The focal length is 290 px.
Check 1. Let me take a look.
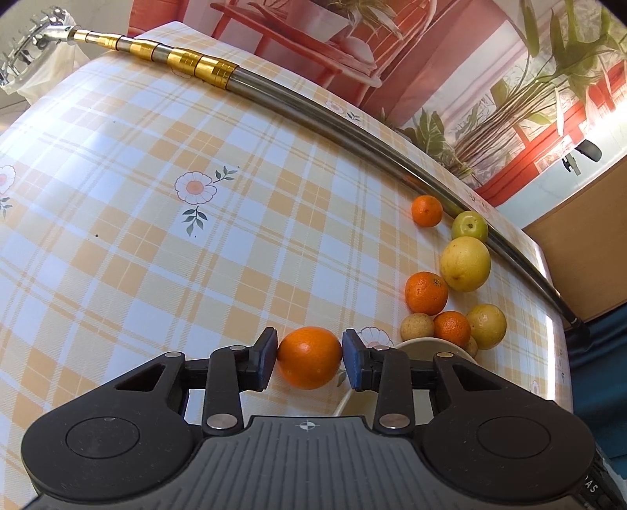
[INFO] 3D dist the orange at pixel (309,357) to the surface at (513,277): 41.1cm.
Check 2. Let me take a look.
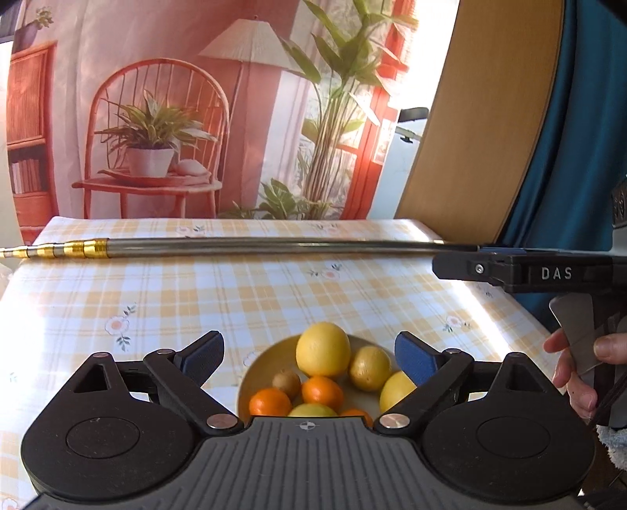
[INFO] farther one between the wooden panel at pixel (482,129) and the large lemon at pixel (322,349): The wooden panel.
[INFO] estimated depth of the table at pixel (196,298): 35.3cm.
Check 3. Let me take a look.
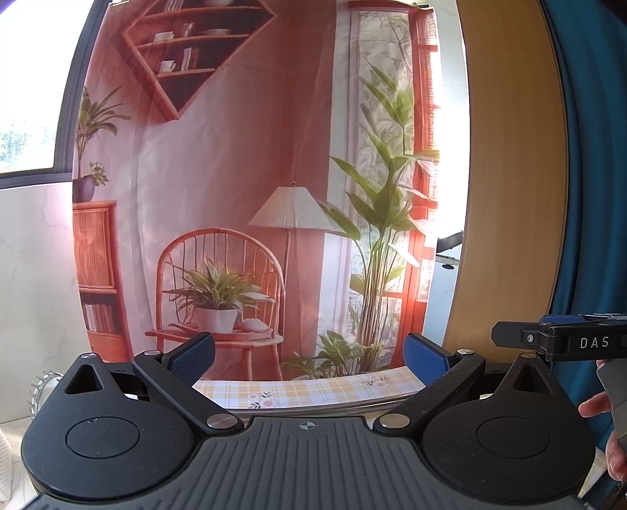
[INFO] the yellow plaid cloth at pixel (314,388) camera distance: 62.4cm.
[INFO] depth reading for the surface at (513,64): 55.2cm.
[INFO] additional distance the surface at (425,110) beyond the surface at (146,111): 11.2cm.
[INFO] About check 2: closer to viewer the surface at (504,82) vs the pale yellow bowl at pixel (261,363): The pale yellow bowl at pixel (261,363).
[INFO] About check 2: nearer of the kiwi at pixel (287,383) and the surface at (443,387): The surface at (443,387).
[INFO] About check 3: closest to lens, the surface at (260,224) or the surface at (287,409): The surface at (287,409).
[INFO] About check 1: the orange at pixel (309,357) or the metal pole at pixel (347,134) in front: The orange.
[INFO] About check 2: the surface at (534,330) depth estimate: 44.1cm.
